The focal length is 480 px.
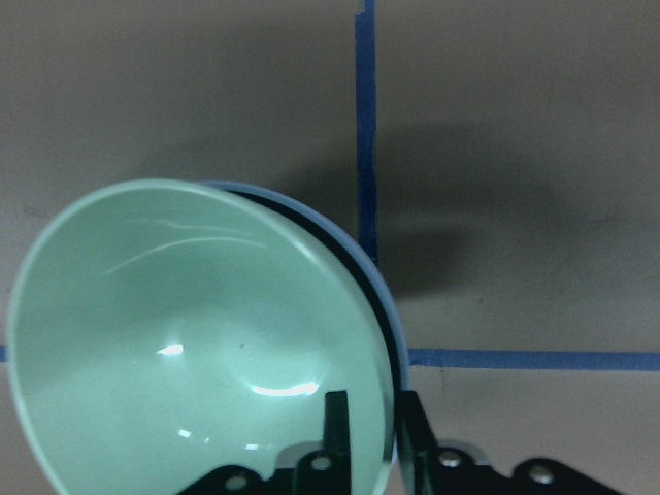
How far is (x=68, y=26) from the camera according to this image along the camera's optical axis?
0.796 feet

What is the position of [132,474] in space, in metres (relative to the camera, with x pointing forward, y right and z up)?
(0.191, -0.082, -0.091)

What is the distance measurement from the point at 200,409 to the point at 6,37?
216 mm

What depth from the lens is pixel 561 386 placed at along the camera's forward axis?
0.25 metres

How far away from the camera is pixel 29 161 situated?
0.26 m

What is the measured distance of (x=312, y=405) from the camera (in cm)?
20.8

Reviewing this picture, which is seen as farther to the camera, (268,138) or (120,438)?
(268,138)

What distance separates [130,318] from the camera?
20.0 cm

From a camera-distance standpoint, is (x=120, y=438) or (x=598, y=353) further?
(x=598, y=353)

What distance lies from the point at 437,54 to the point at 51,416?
225 millimetres

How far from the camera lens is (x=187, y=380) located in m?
0.21

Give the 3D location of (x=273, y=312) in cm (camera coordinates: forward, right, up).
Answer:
(21.0, -2.8, -2.9)

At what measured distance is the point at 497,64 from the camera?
0.747 ft

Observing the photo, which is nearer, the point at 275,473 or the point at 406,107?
the point at 275,473

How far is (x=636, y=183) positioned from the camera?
0.755 ft

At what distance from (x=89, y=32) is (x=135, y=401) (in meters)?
0.18

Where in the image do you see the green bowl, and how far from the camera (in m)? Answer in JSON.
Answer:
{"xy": [185, 340], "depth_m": 0.212}

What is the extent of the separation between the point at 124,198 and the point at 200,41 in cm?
11.3
